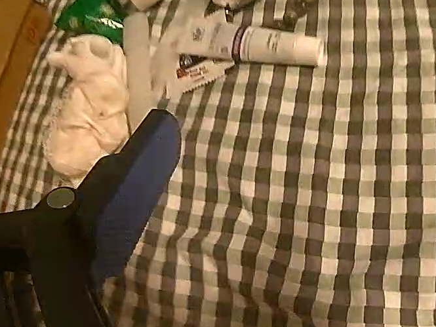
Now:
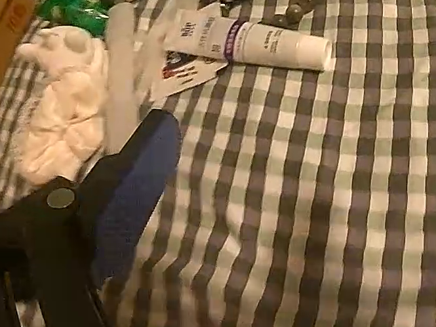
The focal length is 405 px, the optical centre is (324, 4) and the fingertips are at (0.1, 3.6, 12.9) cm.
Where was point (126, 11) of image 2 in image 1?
[140, 20]
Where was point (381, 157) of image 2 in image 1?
[368, 136]
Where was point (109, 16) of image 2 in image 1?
[125, 25]
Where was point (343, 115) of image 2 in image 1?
[336, 102]
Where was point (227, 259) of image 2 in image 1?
[243, 228]
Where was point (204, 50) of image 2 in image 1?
[214, 52]
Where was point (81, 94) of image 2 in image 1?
[108, 94]
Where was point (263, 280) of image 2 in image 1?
[272, 246]
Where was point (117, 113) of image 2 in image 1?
[137, 110]
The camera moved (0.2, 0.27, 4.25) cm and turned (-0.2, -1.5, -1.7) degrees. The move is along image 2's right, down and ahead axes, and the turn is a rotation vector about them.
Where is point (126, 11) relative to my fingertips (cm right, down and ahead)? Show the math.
In image 1: (140, 20)
Lens distortion: too large to triangulate
Depth ≈ 28.2 cm
Right of the camera ≈ -15.0 cm
Down from the camera ≈ 0.5 cm
From the fingertips = (right, down, depth) - fingertips = (-15.0, 0.5, 28.2) - (0.1, 3.6, 12.9) = (-15.1, -3.1, 15.3) cm
If I closed now, would that point be between the fingertips? no
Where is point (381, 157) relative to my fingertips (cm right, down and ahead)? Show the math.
In image 1: (368, 136)
Lens distortion: too large to triangulate
Depth ≈ 19.6 cm
Right of the camera ≈ 3.0 cm
Down from the camera ≈ 7.9 cm
From the fingertips = (right, down, depth) - fingertips = (3.0, 7.9, 19.6) - (0.1, 3.6, 12.9) = (2.9, 4.3, 6.7) cm
If I closed now, would that point be between the fingertips? no
